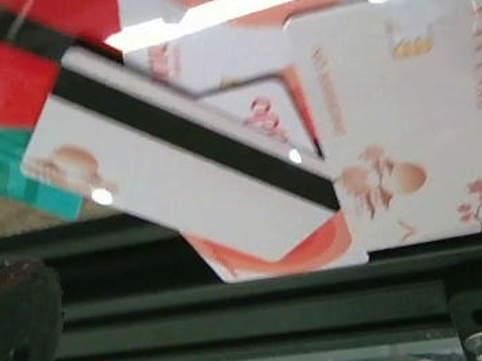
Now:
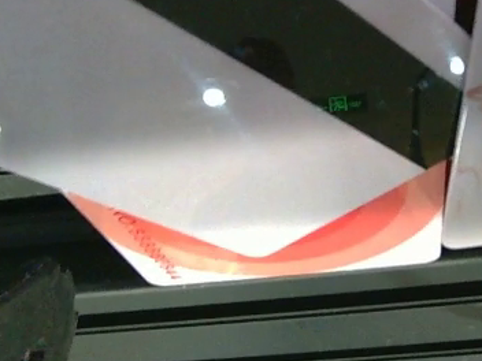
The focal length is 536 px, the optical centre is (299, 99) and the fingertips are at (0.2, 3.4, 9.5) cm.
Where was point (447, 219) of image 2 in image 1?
[355, 236]
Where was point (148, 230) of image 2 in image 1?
[218, 250]
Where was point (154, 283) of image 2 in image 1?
[225, 281]
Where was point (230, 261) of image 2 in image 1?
[263, 265]
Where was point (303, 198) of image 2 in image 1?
[285, 228]
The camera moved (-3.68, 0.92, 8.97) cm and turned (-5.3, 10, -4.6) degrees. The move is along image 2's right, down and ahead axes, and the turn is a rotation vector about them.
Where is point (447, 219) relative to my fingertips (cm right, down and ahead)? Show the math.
Same point in image 1: (355, 236)
Lens distortion: small
Corrected for the turn = (355, 236) rotated by (5.3, -10, 4.6) degrees = (252, 184)
Shift in x = 252 - 447 = -195 px
Pixels from centre = 252 - 299 = -47 px
Depth = (focal length × move right - pixels from centre × move ahead) / shift = (536 × (-3.68) - (-47) × 8.97) / (-195) = (-1972.48 - (-421.59)) / (-195) = -1550.89 / (-195) = 8.0 cm
Right of the camera = (x - centre x) × depth / focal length = (447 - 299) × 8.0 / 536 = 2.2 cm
Down from the camera = (y - centre y) × depth / focal length = (219 - 99) × 8.0 / 536 = 1.8 cm
From the fingertips = (right, down, depth) - fingertips = (2.2, 1.8, 8.0) - (0.2, 3.4, 9.5) = (2.0, -1.6, -1.5) cm
Between the fingers? no
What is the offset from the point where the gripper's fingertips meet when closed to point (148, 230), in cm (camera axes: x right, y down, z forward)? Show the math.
Same point in image 1: (218, 250)
Lens distortion: small
Corrected for the turn = (218, 250) rotated by (5.3, -10, 4.6) degrees = (111, 192)
Shift in y = 192 - 230 = -38 px
Pixels from centre = 192 - 99 = 93 px
Depth = (focal length × move down - pixels from centre × move ahead) / shift = (536 × 0.92 - 93 × 8.97) / (-38) = (493.12 - 834.21) / (-38) = -341.09 / (-38) = 9.0 cm
Right of the camera = (x - centre x) × depth / focal length = (148 - 299) × 9.0 / 536 = -2.5 cm
Down from the camera = (y - centre y) × depth / focal length = (230 - 99) × 9.0 / 536 = 2.2 cm
From the fingertips = (right, down, depth) - fingertips = (-2.5, 2.2, 9.0) - (0.2, 3.4, 9.5) = (-2.7, -1.2, -0.5) cm
Between the fingers? maybe
